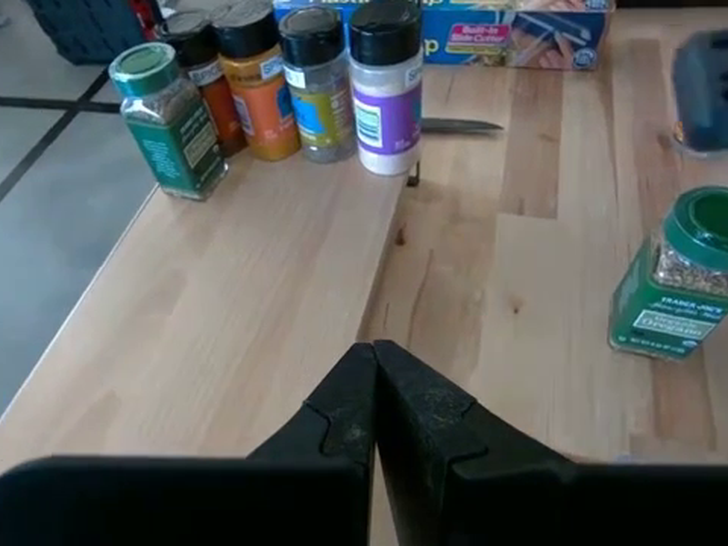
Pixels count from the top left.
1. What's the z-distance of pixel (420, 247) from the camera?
It's 384 mm away.
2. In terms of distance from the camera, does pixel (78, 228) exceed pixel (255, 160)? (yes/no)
yes
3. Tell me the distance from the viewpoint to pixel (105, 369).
Approximately 292 mm.
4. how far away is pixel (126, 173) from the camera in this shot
That's 1696 mm.
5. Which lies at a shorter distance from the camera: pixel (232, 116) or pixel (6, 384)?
The nearer one is pixel (232, 116).
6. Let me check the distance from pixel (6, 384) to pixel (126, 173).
My estimate is 813 mm.
